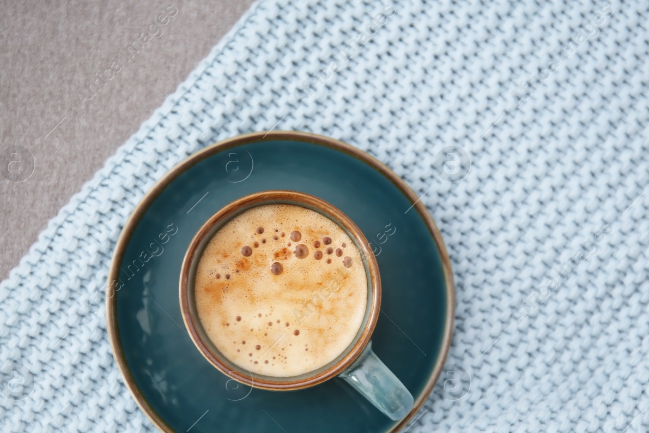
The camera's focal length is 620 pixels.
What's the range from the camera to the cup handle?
0.249 metres.
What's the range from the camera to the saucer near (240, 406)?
0.271 metres.
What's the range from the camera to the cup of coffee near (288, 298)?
0.251 metres.
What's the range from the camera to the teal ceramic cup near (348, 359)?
0.241 metres.
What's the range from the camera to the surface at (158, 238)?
0.269 metres.
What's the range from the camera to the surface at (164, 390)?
0.270 metres.
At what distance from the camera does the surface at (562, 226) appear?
0.292 metres.
